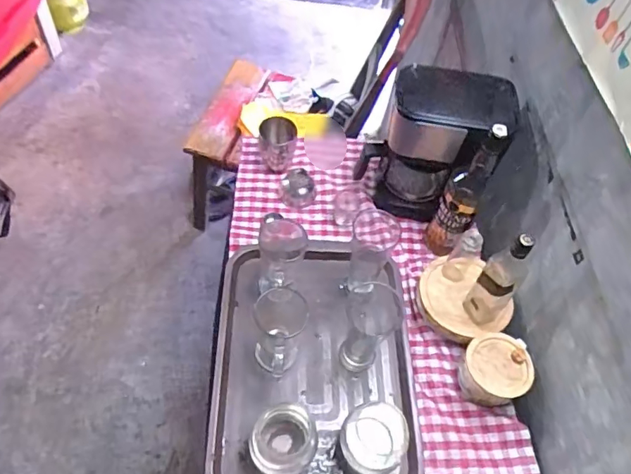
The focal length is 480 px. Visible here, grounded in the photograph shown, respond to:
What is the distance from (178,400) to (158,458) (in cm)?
15.1

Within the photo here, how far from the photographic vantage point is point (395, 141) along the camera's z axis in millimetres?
823

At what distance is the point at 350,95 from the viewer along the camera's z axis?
1.395 m

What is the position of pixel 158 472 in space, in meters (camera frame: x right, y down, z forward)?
(-0.401, 0.601, 1.245)

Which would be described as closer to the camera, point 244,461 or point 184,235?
point 244,461

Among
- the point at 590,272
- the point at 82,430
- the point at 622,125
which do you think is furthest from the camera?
the point at 82,430

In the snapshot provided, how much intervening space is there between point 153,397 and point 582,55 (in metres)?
1.273

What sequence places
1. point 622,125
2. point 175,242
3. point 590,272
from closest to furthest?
point 622,125, point 590,272, point 175,242

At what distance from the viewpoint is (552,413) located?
68.3 cm

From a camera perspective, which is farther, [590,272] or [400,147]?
[400,147]

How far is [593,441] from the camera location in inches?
23.47

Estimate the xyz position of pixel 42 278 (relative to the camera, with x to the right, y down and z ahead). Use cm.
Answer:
(-86.3, 13.0, 155.0)

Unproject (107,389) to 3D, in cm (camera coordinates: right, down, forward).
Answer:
(-57.9, 42.3, 135.8)

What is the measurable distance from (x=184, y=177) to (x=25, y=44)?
98.2 centimetres

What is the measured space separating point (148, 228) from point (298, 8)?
1.234 m

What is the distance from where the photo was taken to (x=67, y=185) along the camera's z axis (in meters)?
1.700

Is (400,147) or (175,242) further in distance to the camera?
(175,242)

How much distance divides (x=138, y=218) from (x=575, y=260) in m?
1.420

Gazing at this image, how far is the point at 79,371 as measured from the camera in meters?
1.376

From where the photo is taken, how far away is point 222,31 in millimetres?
2159

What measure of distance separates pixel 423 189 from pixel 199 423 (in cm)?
88.4

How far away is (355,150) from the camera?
98.5 centimetres

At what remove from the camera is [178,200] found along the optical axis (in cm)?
172.1
